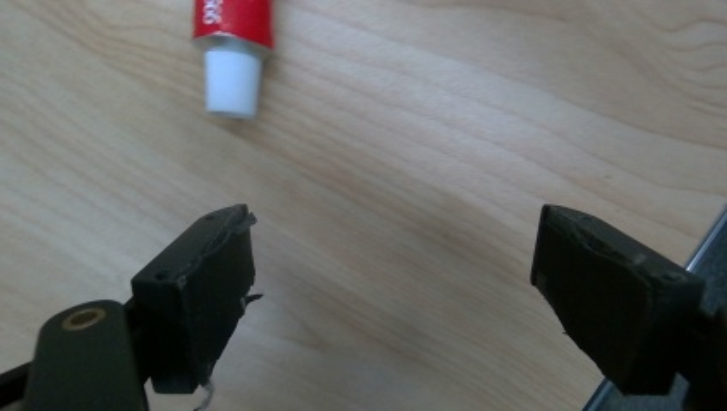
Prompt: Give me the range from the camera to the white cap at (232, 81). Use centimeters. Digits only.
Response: 9.7

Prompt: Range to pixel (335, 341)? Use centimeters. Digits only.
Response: 13.0

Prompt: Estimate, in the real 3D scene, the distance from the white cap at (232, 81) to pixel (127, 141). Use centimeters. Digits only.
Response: 4.4

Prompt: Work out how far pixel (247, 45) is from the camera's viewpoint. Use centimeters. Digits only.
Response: 9.5

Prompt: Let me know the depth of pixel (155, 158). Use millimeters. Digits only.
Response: 116

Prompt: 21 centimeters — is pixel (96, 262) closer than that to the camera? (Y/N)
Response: Y

